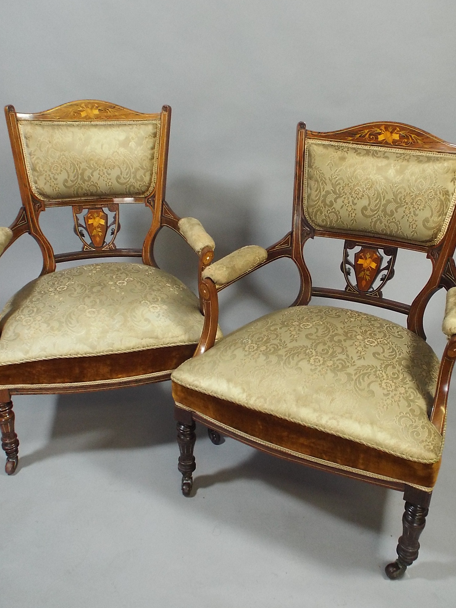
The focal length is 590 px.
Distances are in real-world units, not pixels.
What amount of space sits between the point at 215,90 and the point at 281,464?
155 cm

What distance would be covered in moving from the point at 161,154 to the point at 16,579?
1.43 metres

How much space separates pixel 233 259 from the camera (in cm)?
178

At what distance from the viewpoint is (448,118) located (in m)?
2.33

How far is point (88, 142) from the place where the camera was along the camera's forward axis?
2085 mm

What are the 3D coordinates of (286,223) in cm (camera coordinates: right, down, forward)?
(27, -37, 266)

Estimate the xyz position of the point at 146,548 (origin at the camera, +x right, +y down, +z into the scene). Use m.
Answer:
(-0.23, 0.69, 1.68)

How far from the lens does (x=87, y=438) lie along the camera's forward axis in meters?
2.12

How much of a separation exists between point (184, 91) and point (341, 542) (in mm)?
1869

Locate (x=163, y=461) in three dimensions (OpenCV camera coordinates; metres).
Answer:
(-0.22, 0.54, 2.01)

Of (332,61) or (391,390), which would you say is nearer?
(391,390)

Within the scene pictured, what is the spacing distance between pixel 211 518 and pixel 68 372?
0.62 metres

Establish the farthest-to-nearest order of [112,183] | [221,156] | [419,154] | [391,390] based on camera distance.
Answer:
[221,156], [112,183], [419,154], [391,390]

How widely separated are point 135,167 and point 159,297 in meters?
0.55

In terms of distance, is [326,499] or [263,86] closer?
[326,499]

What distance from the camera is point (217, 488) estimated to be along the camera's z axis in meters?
1.90

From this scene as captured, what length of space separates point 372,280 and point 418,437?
0.67 m

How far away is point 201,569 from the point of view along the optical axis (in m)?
1.62

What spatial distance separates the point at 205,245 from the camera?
6.15 ft

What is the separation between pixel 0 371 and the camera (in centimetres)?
175

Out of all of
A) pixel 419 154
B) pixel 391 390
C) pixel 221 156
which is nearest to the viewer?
pixel 391 390

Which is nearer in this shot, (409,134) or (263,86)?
(409,134)

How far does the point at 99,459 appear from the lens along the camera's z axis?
6.62 ft
